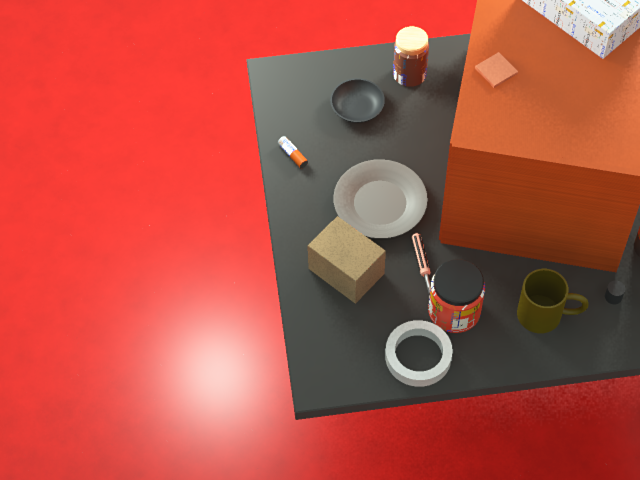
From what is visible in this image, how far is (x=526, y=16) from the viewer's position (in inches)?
85.80

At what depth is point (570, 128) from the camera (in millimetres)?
2065

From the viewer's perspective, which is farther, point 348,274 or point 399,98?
point 399,98

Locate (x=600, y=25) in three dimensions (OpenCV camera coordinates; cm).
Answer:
(42.7, -32.6, 208.9)

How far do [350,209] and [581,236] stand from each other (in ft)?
1.281

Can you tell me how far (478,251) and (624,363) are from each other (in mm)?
301

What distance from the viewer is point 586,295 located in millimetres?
2235

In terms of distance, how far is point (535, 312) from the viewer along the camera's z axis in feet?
7.045

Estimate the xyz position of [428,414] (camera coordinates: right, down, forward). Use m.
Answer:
(0.221, 0.356, 2.798)

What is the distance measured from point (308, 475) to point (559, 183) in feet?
3.091

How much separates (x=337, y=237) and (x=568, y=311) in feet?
1.271

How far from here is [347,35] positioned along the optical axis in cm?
331.5

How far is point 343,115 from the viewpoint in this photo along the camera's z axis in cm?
242.0

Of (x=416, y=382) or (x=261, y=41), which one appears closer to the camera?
(x=416, y=382)

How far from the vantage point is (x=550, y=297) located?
2225mm

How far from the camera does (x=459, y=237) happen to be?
2.264 metres

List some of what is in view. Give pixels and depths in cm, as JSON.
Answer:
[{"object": "bowl", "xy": [357, 100], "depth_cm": 244.1}, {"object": "box", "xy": [346, 259], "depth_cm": 218.9}]

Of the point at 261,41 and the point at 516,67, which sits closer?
the point at 516,67
